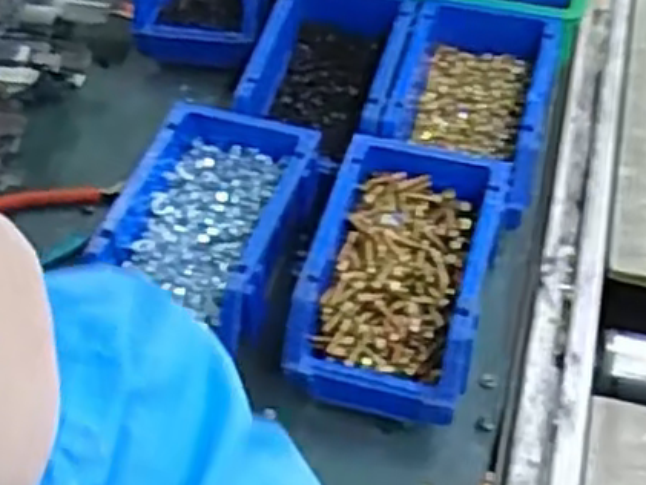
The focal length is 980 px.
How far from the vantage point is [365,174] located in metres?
0.62

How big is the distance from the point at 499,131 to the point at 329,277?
184 millimetres

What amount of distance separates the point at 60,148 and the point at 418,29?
27.6cm

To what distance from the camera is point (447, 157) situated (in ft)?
2.03

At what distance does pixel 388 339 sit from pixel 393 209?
8.7 centimetres

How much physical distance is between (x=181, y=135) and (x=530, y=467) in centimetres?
30.4

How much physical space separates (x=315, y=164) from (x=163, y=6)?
0.24 metres

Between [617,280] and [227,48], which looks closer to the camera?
[617,280]

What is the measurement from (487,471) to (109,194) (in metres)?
0.32

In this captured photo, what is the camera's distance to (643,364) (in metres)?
0.64

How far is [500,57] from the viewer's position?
0.71 m

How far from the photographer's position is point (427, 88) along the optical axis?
714 millimetres

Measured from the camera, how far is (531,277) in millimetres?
649

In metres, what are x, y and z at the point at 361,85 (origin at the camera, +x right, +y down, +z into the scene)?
(0.029, -0.119, 0.727)

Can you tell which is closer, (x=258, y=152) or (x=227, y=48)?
(x=258, y=152)

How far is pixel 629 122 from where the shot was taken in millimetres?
747

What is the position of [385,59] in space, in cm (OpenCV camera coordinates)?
(4.5, -13.1, 68.5)

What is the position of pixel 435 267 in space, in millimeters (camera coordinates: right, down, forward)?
(67, 14, 584)

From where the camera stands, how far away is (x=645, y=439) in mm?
581

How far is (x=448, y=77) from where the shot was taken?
713 millimetres
